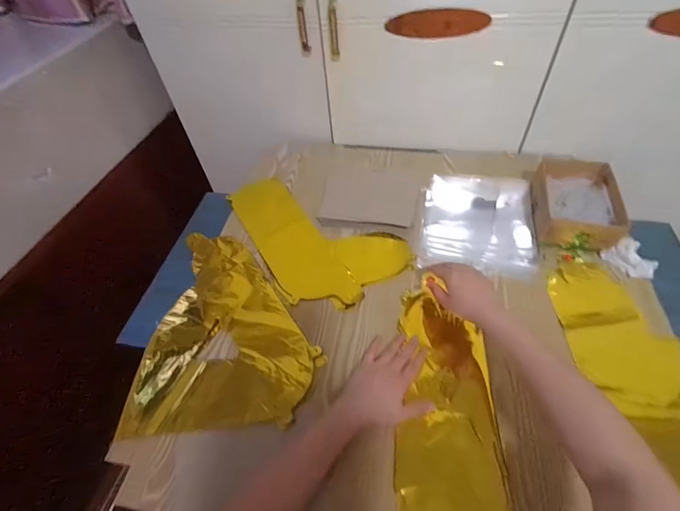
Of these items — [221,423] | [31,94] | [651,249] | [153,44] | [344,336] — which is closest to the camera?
[221,423]

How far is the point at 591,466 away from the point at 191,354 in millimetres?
536

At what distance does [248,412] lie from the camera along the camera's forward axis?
1.667ft

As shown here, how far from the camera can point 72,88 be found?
85.3cm

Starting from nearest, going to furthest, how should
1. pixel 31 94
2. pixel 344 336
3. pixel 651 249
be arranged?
pixel 344 336 → pixel 651 249 → pixel 31 94

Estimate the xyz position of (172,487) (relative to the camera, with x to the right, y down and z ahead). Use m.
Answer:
(-0.221, 0.306, 0.462)

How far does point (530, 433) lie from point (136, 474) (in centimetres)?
53.2

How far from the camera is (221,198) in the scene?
2.619 feet

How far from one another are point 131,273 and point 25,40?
825 mm

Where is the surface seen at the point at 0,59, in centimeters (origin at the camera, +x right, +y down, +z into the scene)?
(-101.7, -58.8, 105.2)

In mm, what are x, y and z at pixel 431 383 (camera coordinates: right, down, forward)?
(136, 189, 520)

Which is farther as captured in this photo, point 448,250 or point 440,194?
point 440,194

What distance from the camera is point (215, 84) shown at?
103.6 cm

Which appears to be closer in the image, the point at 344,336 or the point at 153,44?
the point at 344,336

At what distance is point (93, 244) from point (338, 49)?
2.615ft

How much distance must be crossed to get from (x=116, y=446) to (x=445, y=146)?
88.7cm

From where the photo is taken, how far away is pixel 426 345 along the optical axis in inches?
22.06

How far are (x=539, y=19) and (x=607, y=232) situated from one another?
1.363 feet

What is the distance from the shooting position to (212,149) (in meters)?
1.097

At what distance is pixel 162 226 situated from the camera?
108.5 cm

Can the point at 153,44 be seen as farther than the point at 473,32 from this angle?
Yes

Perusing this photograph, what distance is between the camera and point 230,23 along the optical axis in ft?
3.240

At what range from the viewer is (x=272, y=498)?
0.441 metres
